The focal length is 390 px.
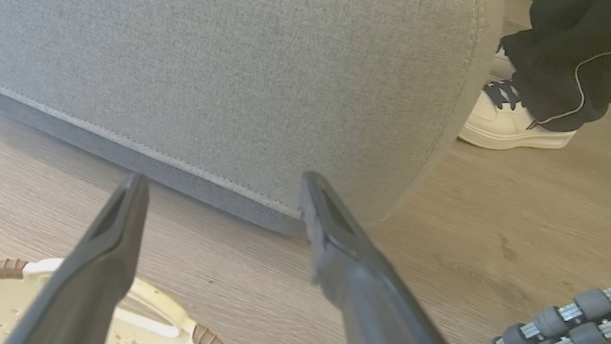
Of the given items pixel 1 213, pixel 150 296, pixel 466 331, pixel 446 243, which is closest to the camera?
pixel 150 296

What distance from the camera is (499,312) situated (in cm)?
51.9

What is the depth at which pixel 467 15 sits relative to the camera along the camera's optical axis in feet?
0.846

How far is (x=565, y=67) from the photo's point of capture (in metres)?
0.669

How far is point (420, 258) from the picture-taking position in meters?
0.537

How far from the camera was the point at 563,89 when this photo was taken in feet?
2.230

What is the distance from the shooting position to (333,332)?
0.428 m

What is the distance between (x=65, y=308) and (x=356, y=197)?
0.959 ft

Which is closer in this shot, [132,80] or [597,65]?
[132,80]

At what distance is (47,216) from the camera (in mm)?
399

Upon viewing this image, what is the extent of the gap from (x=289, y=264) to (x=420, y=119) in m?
0.248

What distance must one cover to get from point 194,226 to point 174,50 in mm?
242

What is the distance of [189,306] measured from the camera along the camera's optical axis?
1.282 ft

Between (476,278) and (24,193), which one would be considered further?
(476,278)

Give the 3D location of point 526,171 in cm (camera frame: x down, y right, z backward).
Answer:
(-0.3, 37.7, -74.1)

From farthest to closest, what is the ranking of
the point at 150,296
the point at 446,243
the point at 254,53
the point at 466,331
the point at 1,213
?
1. the point at 446,243
2. the point at 466,331
3. the point at 1,213
4. the point at 254,53
5. the point at 150,296

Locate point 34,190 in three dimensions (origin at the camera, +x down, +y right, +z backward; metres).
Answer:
(0.024, -0.320, -0.413)

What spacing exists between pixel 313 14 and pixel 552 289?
51.8cm

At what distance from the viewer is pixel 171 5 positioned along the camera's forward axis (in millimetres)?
251

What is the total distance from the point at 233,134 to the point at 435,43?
160 mm

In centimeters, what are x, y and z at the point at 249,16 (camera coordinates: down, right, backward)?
(-10.3, -3.7, -24.8)

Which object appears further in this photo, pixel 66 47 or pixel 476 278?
pixel 476 278

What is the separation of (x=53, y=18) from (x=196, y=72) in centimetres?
13.2
